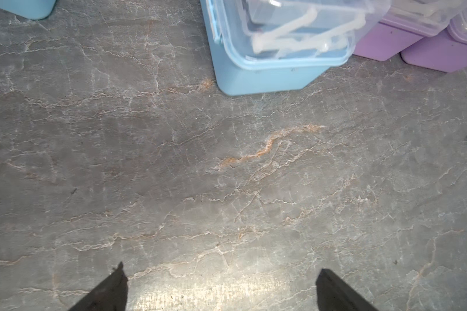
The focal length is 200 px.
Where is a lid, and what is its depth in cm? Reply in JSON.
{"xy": [272, 34], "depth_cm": 16.1}
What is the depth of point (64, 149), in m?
0.21
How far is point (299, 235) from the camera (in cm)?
25.9
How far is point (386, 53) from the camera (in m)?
0.32
